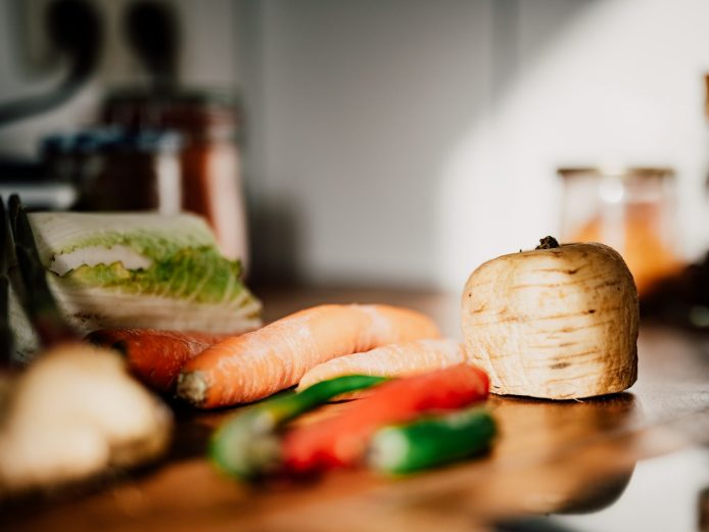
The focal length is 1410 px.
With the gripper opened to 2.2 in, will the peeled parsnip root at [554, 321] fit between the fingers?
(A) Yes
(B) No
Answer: (B) No
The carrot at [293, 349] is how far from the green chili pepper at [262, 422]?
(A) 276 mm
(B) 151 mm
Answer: (B) 151 mm
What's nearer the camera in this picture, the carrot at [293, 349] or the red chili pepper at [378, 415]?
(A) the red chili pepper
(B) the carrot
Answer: (A) the red chili pepper
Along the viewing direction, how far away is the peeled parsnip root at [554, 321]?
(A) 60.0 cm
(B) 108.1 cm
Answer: (A) 60.0 cm
